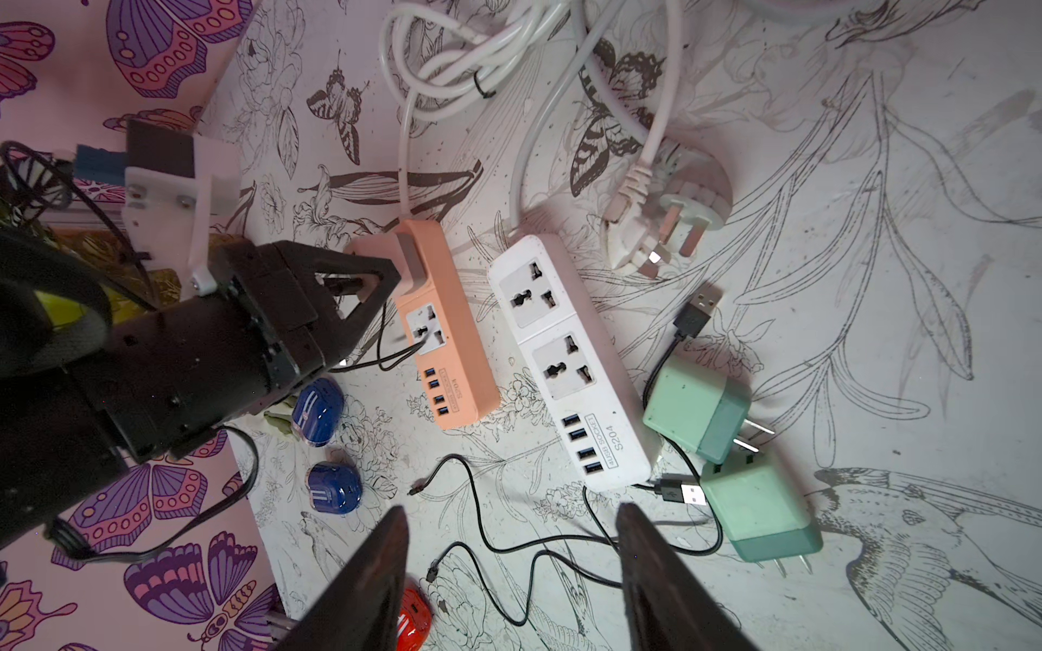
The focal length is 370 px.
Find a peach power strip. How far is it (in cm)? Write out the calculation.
Pixel: (457, 381)
Edges: (407, 332), (470, 310)
Apparent size = √((470 - 407)² + (332 - 310)²) = 67 px
True size ≈ 5.5 cm
Depth = focal length · true size / apparent size = 370 · 5.5 / 67 = 30.4 cm
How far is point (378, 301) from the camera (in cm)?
22.8
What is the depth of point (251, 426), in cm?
57.7
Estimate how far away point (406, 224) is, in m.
0.284
